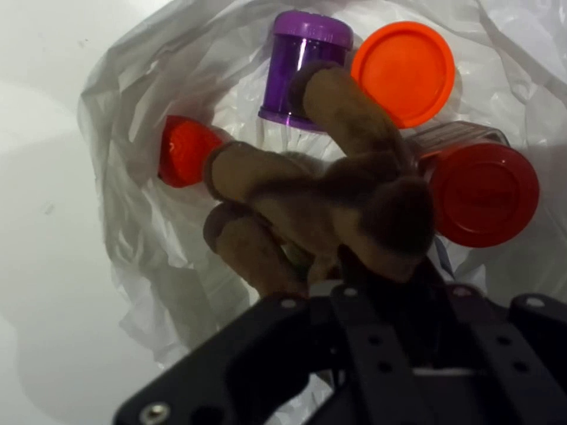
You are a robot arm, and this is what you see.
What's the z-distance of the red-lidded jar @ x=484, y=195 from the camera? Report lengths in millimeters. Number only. 161
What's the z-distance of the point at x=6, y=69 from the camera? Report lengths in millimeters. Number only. 308
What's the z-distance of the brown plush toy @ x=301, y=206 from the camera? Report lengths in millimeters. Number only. 168
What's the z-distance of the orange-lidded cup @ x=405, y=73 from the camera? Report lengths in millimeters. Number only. 214
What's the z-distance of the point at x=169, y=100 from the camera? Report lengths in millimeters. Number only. 251
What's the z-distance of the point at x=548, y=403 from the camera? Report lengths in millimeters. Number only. 74
